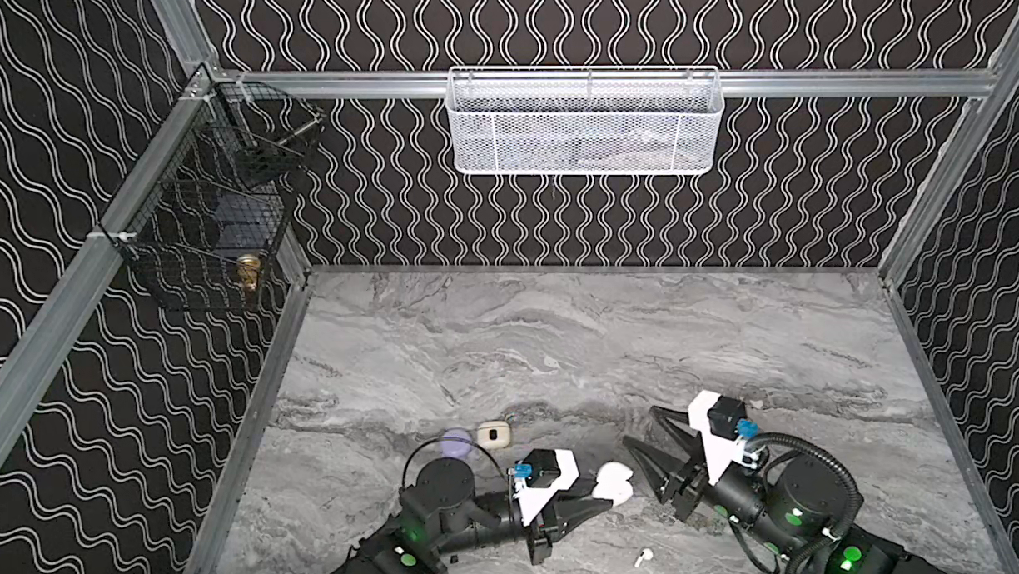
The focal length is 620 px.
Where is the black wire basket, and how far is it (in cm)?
(208, 233), 95.5 cm
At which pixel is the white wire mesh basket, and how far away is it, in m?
(500, 119), 1.039 m
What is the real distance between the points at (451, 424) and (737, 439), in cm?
55.1
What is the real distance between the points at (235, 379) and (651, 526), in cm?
72.4
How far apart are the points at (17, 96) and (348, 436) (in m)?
0.588
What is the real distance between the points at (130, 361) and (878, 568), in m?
0.890
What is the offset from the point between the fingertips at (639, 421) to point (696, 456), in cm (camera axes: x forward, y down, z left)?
-6.6, 2.7, -4.9
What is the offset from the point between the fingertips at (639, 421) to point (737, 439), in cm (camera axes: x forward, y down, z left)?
-10.9, 0.2, -7.8
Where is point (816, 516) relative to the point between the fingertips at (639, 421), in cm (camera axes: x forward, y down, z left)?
-15.9, 6.1, -13.3
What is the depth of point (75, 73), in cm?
70.0
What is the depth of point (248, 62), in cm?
94.8
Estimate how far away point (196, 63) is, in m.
0.899
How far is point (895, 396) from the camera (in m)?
1.045
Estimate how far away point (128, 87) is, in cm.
78.6
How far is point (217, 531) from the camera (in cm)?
93.6
